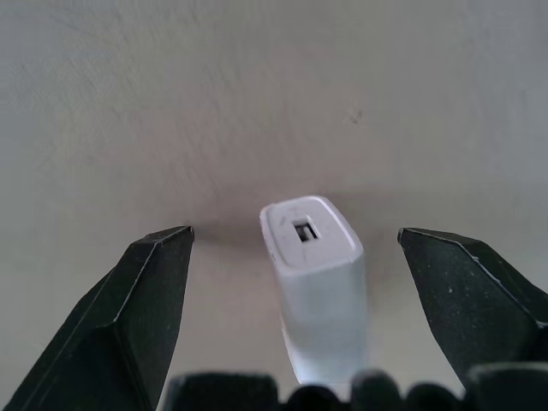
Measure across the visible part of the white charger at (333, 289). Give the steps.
True size ~ 2.3 cm
Edges: (279, 301), (365, 283)
Apparent size = sqrt((365 - 279)**2 + (301 - 283)**2) = 88 px
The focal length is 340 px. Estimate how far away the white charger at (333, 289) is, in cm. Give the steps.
Depth = focal length * true size / apparent size = 340 * 2.3 / 88 = 8.9 cm
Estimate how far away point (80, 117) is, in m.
0.088
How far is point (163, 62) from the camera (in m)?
0.086
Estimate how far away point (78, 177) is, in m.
0.095
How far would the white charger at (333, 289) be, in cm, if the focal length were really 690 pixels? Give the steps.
Depth = focal length * true size / apparent size = 690 * 2.3 / 88 = 18.0 cm
